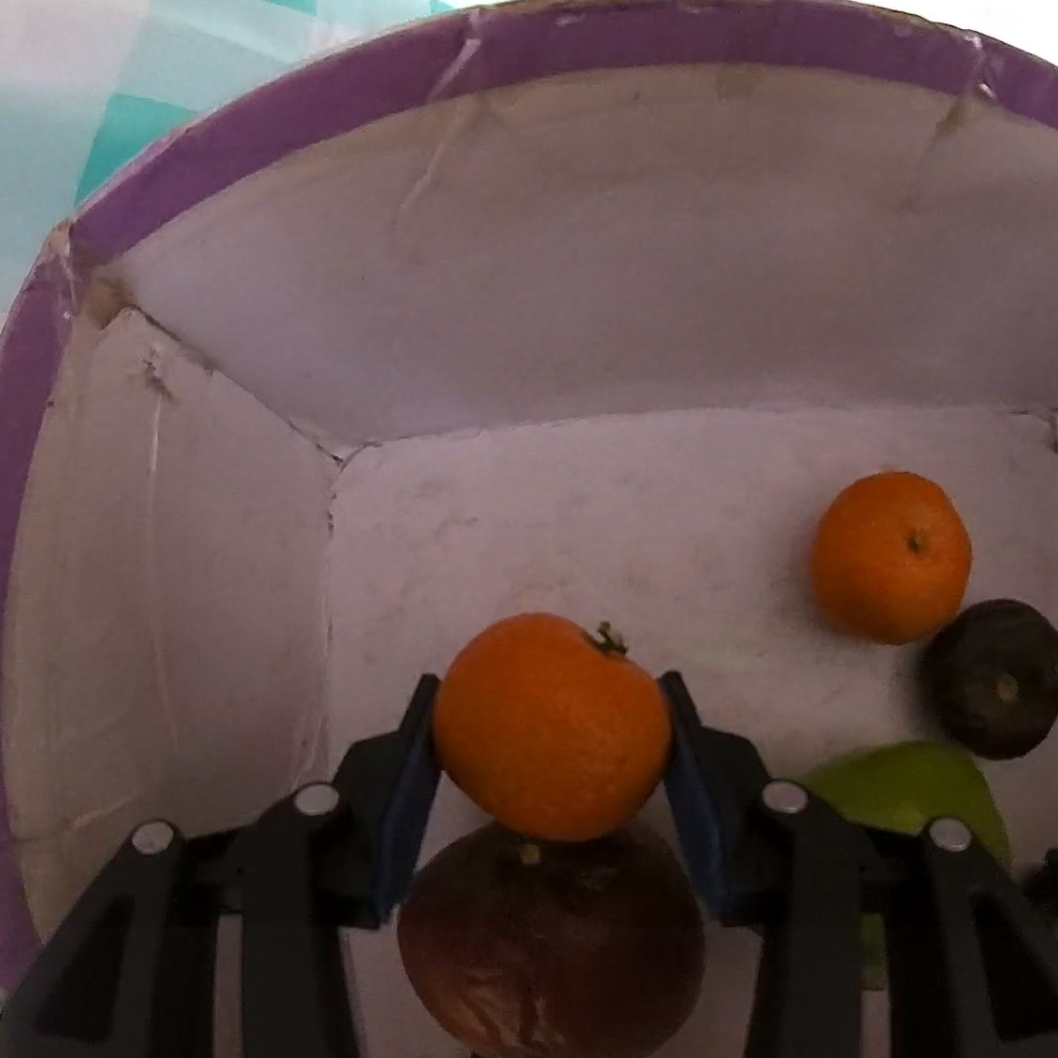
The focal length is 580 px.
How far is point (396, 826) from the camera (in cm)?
7.8
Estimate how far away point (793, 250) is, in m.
0.096
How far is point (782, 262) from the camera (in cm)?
9.9
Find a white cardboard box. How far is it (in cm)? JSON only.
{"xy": [650, 326], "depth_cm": 12.1}
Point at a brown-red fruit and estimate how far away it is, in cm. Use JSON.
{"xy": [551, 948], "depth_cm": 8.2}
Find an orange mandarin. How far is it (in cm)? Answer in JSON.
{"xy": [551, 728], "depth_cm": 9.3}
